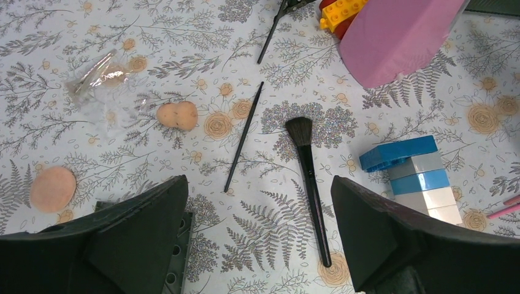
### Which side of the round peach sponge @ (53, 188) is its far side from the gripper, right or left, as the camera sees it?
left

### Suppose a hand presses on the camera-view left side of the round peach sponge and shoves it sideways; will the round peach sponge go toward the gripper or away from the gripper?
toward the gripper

